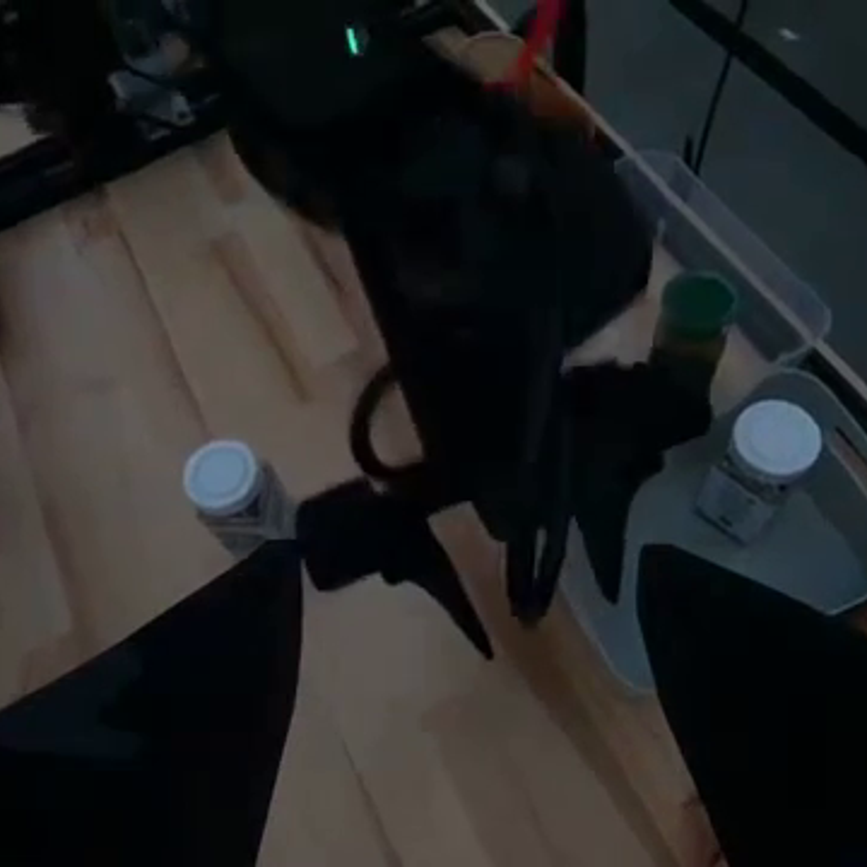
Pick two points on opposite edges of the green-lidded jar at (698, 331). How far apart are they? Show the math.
Real size ≈ 4.0 cm
Edges: (661, 319), (725, 340)
Apparent size = √((725 − 661)² + (340 − 319)²) = 67 px
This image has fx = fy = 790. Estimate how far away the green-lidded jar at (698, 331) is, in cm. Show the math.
Depth = focal length × real size ÷ apparent size = 790 × 4.0 ÷ 67 = 47.2 cm
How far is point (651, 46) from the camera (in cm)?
193.1
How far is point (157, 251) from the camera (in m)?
0.701
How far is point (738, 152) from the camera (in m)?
1.735
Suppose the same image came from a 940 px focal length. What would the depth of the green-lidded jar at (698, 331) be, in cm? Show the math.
Depth = focal length × real size ÷ apparent size = 940 × 4.0 ÷ 67 = 56.1 cm
